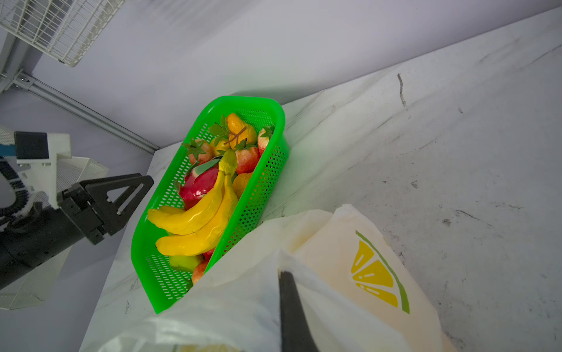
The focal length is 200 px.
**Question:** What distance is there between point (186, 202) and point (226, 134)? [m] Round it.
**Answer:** ~0.15 m.

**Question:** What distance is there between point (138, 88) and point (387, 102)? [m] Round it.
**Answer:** ~0.60 m.

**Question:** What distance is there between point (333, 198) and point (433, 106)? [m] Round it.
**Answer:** ~0.20 m.

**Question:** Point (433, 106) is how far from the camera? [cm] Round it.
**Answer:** ~30 cm.

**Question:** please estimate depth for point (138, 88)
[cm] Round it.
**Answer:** ~53 cm.

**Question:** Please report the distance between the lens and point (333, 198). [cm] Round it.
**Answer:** ~33 cm.

